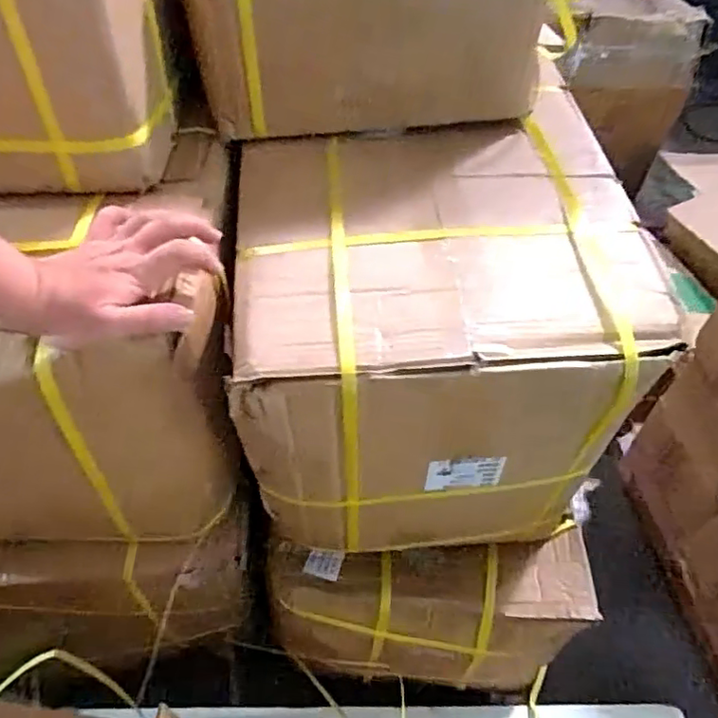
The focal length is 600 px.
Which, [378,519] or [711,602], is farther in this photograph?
[711,602]

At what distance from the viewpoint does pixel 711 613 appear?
100.4 cm

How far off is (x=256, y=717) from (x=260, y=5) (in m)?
0.855

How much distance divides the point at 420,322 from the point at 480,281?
8.4 centimetres

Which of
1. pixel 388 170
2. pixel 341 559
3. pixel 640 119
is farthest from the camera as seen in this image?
pixel 640 119

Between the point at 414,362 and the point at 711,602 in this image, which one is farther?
the point at 711,602

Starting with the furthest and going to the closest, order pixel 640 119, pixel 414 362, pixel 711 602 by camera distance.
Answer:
pixel 640 119 > pixel 711 602 > pixel 414 362

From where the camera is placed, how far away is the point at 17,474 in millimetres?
546

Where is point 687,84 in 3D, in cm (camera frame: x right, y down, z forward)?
(84.5, -70.5, 158.2)

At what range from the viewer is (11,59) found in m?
0.450

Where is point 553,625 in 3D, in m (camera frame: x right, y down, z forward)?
(0.213, 0.292, 0.658)

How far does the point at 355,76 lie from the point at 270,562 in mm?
528

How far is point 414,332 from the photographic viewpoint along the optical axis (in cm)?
47.5

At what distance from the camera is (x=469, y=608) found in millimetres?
653

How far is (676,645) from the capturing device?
40.15 inches

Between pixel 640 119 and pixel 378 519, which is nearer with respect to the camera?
pixel 378 519

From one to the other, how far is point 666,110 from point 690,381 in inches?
34.70

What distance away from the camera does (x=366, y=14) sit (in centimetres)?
55.7

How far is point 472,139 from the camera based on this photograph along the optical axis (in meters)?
0.631

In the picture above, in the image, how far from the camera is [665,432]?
1.137 metres

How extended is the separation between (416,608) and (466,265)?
380 mm

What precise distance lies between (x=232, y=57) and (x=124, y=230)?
226 millimetres

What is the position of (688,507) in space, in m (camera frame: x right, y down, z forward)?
(0.589, 0.267, 1.083)
